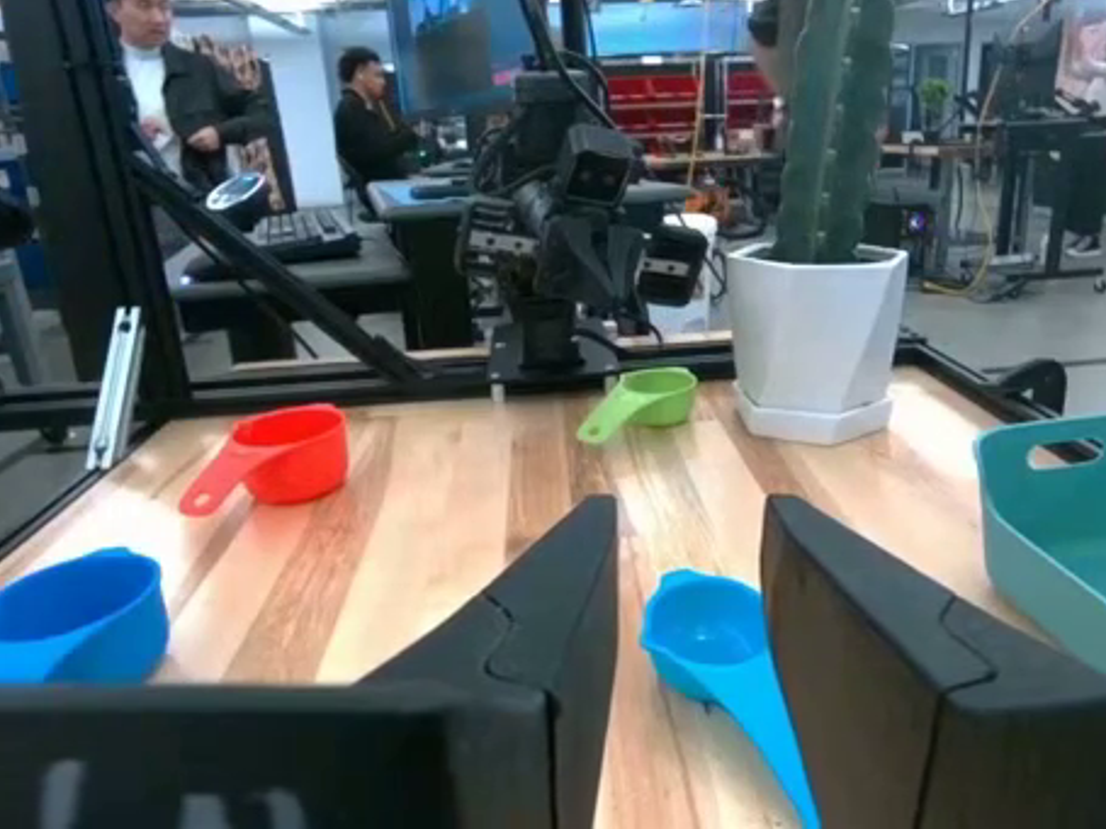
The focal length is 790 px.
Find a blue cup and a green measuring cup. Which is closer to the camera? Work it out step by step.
Blue cup: at (98, 633), depth: about 36.1 cm
Green measuring cup: at (647, 399), depth: about 66.1 cm
Depths: 36.1 < 66.1
Answer: blue cup
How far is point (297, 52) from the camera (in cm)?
389.8
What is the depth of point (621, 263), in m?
0.586
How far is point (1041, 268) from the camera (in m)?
4.242
